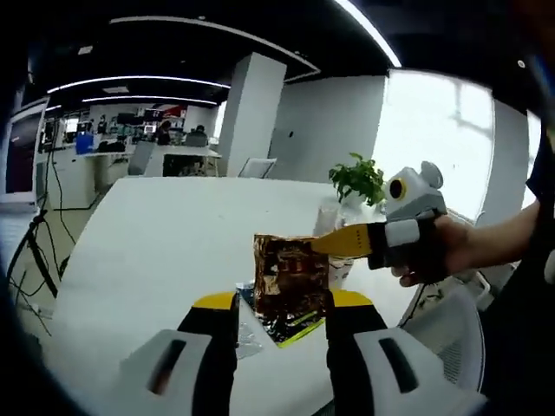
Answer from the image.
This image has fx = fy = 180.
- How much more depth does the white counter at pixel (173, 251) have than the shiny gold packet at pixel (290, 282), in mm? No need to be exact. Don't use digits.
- two hundred fifty-four millimetres
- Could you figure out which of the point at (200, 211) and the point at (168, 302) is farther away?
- the point at (200, 211)
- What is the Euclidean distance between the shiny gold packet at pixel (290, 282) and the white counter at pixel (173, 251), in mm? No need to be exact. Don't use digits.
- three hundred seventy-five millimetres
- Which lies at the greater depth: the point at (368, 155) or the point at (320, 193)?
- the point at (368, 155)
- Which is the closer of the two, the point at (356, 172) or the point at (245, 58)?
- the point at (356, 172)
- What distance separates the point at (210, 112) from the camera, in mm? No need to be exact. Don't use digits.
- five thousand six hundred thirty-eight millimetres
